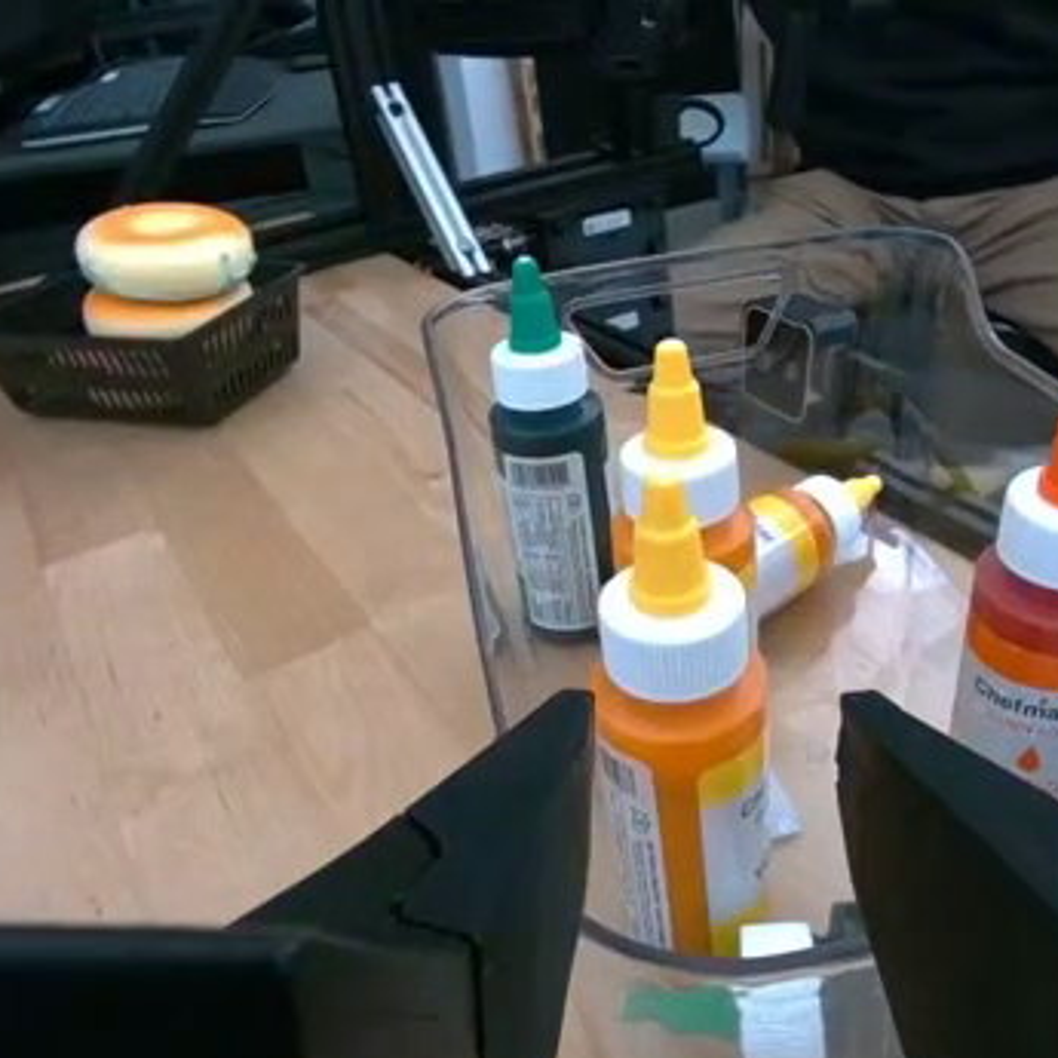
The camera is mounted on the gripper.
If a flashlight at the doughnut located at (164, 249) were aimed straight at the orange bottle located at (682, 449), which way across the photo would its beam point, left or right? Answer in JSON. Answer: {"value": "right"}
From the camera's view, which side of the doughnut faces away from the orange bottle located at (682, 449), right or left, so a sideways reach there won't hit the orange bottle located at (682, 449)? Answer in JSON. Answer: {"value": "left"}
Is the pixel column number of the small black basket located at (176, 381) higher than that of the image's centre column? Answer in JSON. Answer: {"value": "no"}
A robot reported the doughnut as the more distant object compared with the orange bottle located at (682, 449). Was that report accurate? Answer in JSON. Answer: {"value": "yes"}
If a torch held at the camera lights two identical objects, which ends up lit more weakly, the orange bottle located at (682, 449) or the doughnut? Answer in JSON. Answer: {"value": "the doughnut"}
